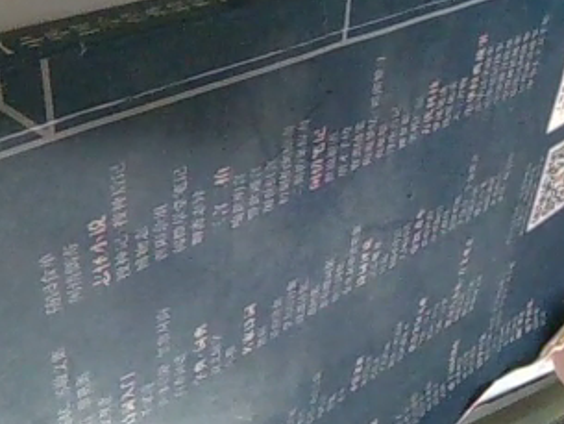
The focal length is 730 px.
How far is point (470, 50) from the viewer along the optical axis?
136 mm

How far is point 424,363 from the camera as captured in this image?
0.19 meters

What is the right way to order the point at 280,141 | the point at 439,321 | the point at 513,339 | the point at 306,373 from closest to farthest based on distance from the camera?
the point at 280,141
the point at 306,373
the point at 439,321
the point at 513,339

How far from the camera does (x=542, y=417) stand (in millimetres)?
386

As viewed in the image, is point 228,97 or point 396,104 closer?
point 228,97

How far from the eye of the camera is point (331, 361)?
5.98 inches

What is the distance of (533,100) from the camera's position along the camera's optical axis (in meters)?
0.16

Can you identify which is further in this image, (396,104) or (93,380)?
(396,104)

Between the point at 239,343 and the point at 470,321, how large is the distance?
0.09 m

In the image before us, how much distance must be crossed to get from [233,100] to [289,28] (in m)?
0.01

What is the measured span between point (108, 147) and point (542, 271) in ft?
0.54

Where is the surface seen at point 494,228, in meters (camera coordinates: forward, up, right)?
(0.180, -0.004, 0.050)

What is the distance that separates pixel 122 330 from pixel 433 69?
0.07 meters

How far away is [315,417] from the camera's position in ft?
0.52

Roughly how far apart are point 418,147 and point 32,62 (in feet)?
0.27

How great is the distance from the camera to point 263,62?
0.10m

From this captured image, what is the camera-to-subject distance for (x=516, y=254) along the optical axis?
199 mm

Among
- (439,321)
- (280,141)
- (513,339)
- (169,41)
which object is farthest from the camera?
(513,339)

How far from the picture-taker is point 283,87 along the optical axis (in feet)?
0.34

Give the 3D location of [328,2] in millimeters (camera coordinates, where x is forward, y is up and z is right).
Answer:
(103, 29, 6)

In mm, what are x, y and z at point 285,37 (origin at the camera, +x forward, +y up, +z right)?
(100, 24, 0)

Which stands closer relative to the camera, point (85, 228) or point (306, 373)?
point (85, 228)
